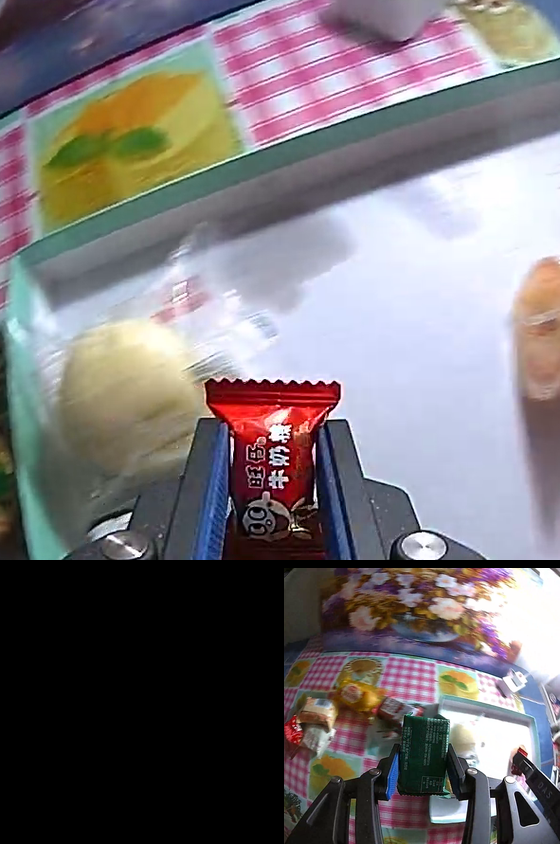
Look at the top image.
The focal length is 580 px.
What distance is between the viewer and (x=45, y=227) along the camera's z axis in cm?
28.0

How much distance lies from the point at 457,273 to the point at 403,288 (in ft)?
0.07

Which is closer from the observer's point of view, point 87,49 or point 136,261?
point 136,261

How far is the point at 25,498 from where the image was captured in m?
0.19

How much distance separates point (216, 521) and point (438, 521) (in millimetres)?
121

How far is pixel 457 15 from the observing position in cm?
27.9

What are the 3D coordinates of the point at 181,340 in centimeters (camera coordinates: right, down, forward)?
(-3.3, 2.1, 19.5)

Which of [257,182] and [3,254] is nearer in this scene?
[257,182]

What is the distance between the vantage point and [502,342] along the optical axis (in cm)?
20.5

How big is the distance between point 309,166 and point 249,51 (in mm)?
100

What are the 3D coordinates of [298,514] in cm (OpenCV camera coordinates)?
(0.4, 4.8, 11.2)

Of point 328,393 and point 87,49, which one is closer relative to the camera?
point 328,393

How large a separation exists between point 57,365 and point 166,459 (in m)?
0.08

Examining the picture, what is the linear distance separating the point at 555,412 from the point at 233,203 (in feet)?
0.51

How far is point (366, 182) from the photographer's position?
245 millimetres

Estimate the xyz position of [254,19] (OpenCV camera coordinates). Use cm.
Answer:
(-1.4, -14.9, 30.8)

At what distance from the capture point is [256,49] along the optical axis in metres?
0.30

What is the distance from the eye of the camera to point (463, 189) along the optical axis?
0.23 m

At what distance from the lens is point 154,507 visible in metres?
0.09

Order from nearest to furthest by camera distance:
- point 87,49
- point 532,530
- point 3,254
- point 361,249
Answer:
point 532,530
point 361,249
point 3,254
point 87,49

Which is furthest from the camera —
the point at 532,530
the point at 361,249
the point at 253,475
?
the point at 361,249

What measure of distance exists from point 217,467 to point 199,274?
5.85 inches

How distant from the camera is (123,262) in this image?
0.829ft
